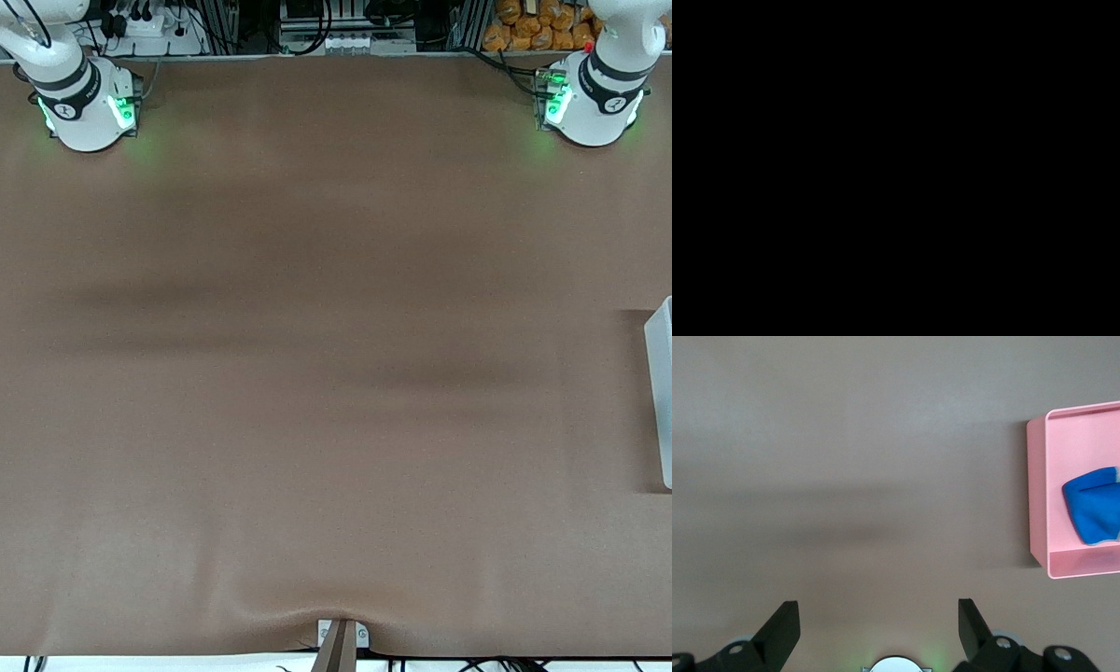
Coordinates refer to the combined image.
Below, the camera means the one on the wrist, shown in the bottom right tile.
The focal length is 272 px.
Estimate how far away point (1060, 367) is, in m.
0.538
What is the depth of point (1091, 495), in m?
0.553
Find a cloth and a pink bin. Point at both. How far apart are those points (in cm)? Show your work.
Cloth: pixel (1092, 511), depth ≈ 56.3 cm
Pink bin: pixel (1037, 497), depth ≈ 54.3 cm
Offset across the image ≈ 13.0 cm
Depth offset = 56.3 - 54.3 = 2.0 cm
Total distance = √(offset across the image² + depth offset²) = √(13.0² + 2.0²) = 13.2 cm
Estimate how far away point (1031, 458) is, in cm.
55.6
